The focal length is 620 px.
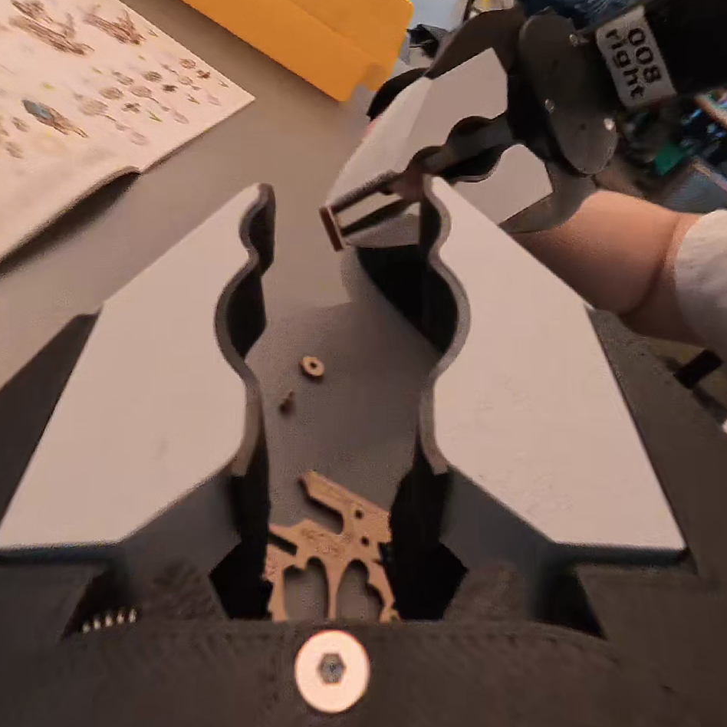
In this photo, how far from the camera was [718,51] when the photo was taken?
21.3cm

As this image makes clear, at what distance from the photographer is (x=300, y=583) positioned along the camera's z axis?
0.727 ft

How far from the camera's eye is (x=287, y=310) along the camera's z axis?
11.72 inches

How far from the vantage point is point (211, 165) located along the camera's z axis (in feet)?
1.096

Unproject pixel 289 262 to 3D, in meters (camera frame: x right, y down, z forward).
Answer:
(-0.039, -0.056, 0.321)

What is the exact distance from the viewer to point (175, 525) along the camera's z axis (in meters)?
0.071

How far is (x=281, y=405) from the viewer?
0.851ft

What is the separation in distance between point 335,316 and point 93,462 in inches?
9.69

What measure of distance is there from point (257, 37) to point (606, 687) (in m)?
0.506

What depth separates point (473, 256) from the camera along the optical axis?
0.105m

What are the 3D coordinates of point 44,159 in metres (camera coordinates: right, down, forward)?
(-0.132, -0.085, 0.241)

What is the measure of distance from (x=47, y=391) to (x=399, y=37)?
1.464 ft

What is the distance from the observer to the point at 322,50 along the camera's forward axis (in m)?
0.457

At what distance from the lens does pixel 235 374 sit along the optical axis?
0.277ft

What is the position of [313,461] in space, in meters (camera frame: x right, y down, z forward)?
(-0.020, 0.035, 0.255)

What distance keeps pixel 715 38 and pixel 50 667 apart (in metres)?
0.262
